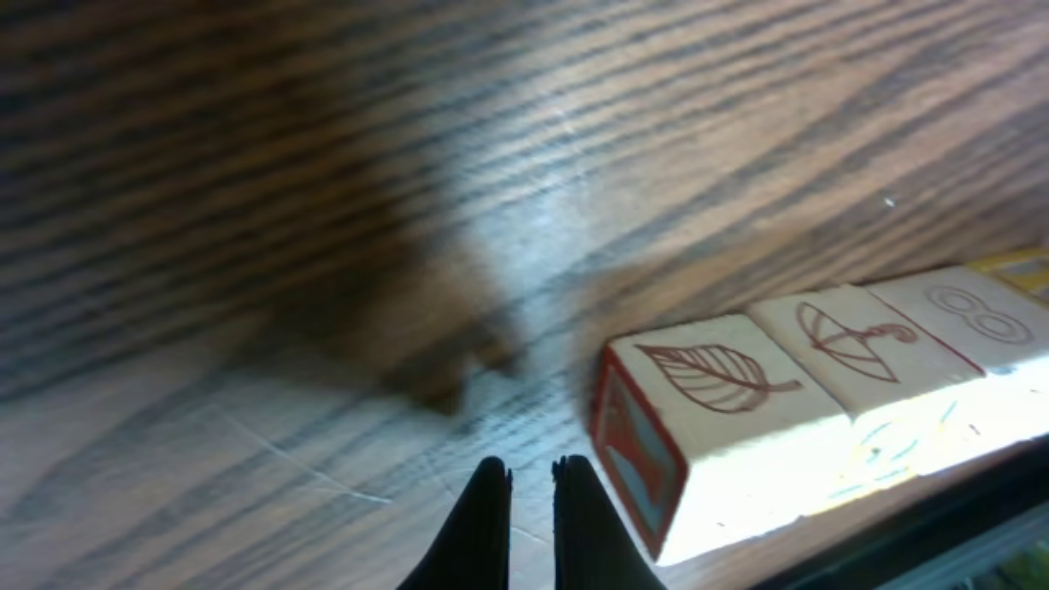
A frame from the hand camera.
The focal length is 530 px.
The small wooden block located at (718, 428) is roughly 4 centimeters across.
